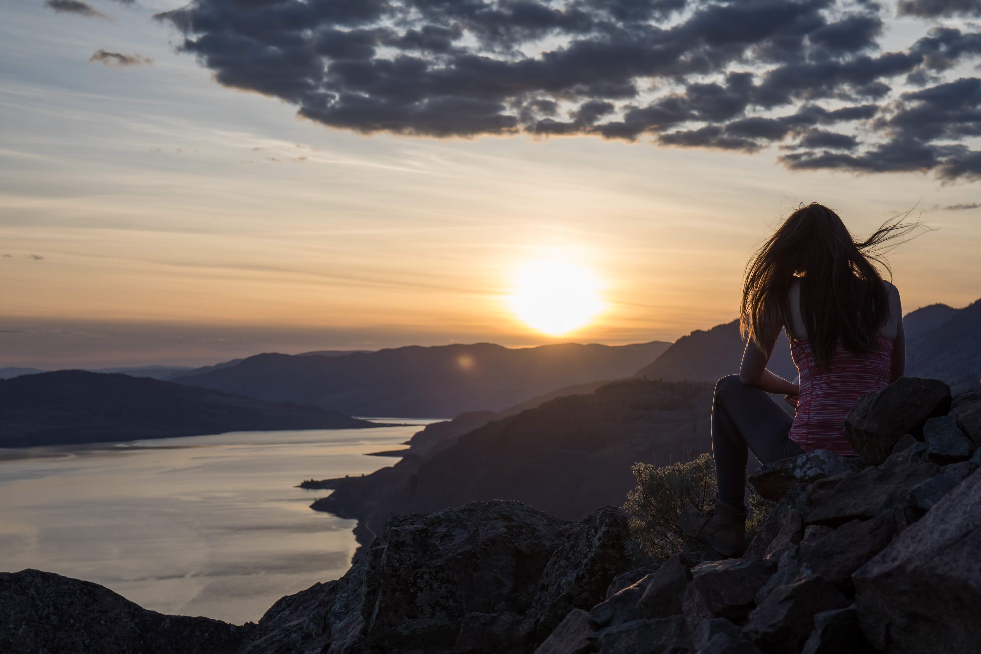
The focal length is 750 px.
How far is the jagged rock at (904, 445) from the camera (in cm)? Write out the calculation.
Endpoints: (889, 455), (922, 443)
Real span: about 20.9 cm
Apparent span = sqrt((922 - 889)^2 + (455 - 443)^2) = 35 px
Distance = focal length * real span / apparent span = 750 * 20.9 / 35 = 447.9 cm
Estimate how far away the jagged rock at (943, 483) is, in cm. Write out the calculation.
Endpoints: (915, 506), (967, 461)
Real span: about 33.8 cm
Apparent span = sqrt((967 - 915)^2 + (506 - 461)^2) = 69 px
Distance = focal length * real span / apparent span = 750 * 33.8 / 69 = 367.4 cm
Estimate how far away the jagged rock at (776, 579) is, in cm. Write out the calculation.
Endpoints: (796, 545), (756, 605)
Real span: about 35.9 cm
Apparent span = sqrt((796 - 756)^2 + (605 - 545)^2) = 72 px
Distance = focal length * real span / apparent span = 750 * 35.9 / 72 = 374.0 cm
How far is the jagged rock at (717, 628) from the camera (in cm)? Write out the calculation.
Endpoints: (691, 644), (740, 628)
Real span: about 24.2 cm
Apparent span = sqrt((740 - 691)^2 + (644 - 628)^2) = 52 px
Distance = focal length * real span / apparent span = 750 * 24.2 / 52 = 349.0 cm
